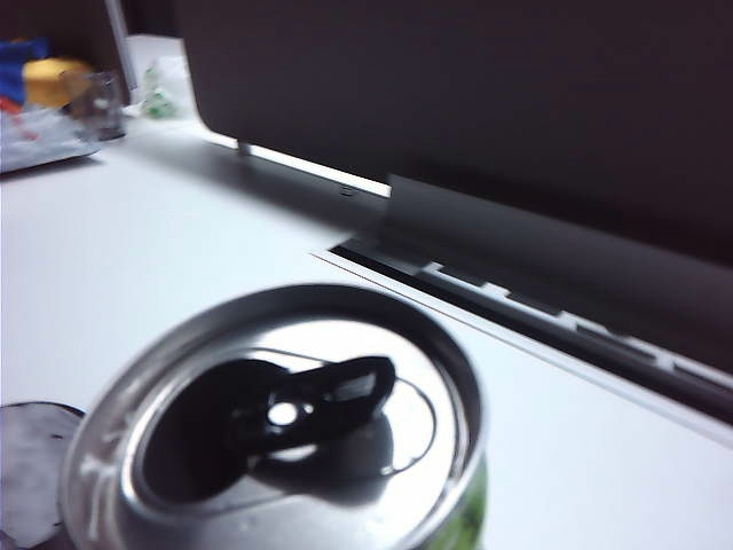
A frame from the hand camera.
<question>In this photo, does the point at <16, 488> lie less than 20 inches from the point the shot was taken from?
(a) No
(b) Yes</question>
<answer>b</answer>
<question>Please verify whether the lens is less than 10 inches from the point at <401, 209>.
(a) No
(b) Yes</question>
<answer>a</answer>
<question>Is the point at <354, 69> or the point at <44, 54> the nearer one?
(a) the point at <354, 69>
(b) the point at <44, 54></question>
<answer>a</answer>
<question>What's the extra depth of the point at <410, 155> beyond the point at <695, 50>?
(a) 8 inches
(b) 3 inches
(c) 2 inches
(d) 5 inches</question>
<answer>a</answer>
